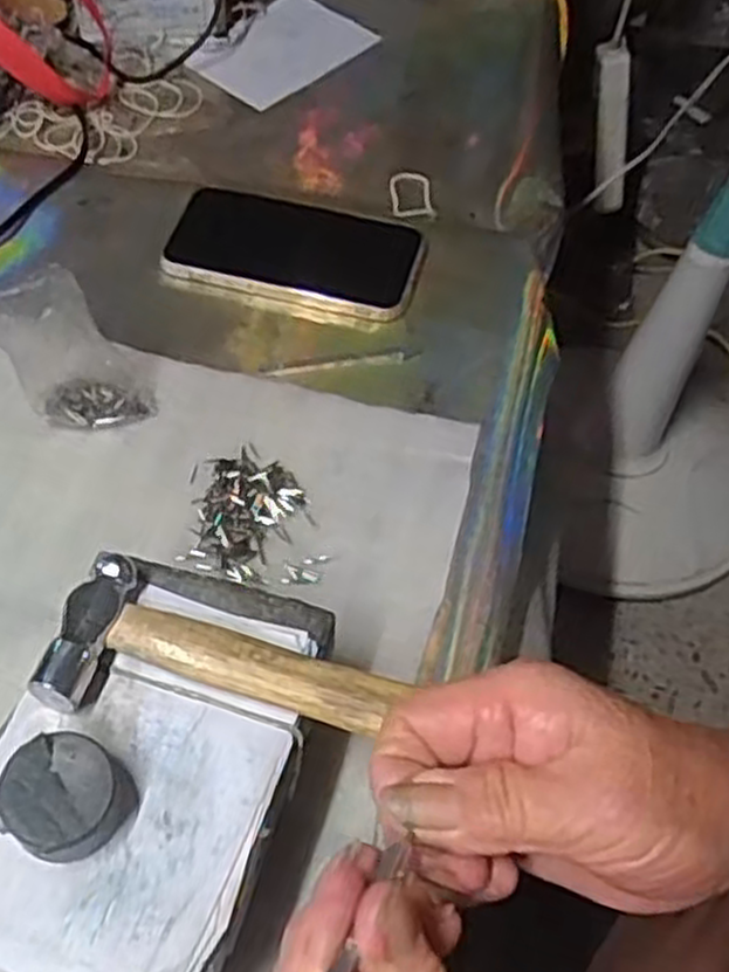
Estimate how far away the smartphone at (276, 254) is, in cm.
55.2
